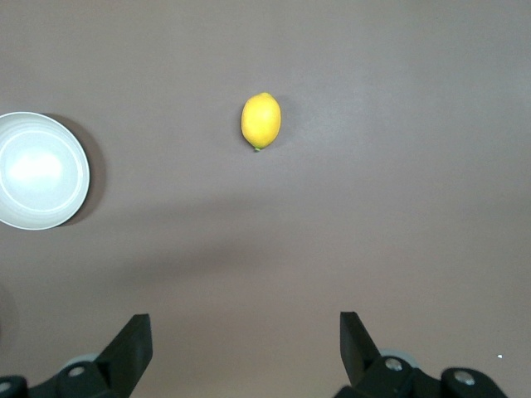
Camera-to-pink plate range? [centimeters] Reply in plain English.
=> The pink plate is at a depth of 55 cm.
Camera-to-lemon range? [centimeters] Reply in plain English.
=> The lemon is at a depth of 50 cm.
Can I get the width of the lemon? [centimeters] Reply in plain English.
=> The true width of the lemon is 7 cm.
